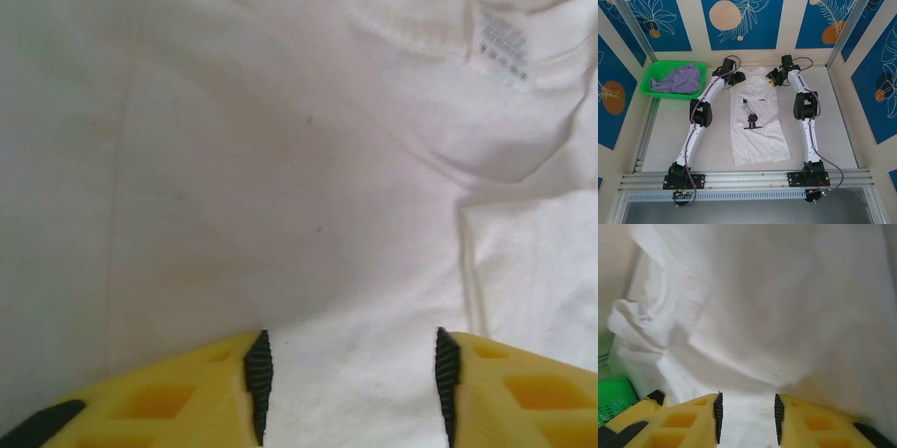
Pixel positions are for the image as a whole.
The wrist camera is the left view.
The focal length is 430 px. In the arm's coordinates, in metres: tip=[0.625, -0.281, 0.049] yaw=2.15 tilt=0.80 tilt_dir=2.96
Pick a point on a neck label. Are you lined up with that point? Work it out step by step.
Neck label: pixel (501, 40)
Where the gripper would land if lowered straight down: (310, 337)
Error right in the image ≈ 0.078 m
Error up in the image ≈ 0.098 m
Image right, in the arm's axes = (cos(yaw), sin(yaw)) = (cos(2.15), sin(2.15)) = (-0.547, 0.837)
Image up, in the arm's axes = (-sin(yaw), cos(yaw)) = (-0.837, -0.547)
Move = error right × image right + error up × image up = 0.078 × (-0.547, 0.837) + 0.098 × (-0.837, -0.547) = (-0.125, 0.012) m
New position = tip + move = (0.625, -0.281) + (-0.125, 0.012) = (0.500, -0.269) m
Length of the move = √((-0.125)² + 0.012²) = 0.126 m
Lined up (within 0.02 m)? 0.126 ≥ 0.02, so no
